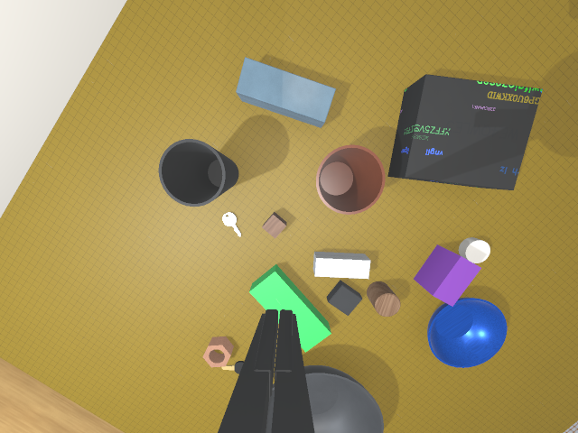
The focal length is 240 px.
[INFO] the cup @ <196, 172> distance to camera: 30.6 cm
[INFO] depth to the block @ <341, 265>: 33.5 cm
[INFO] the key @ <231, 221> distance to camera: 35.2 cm
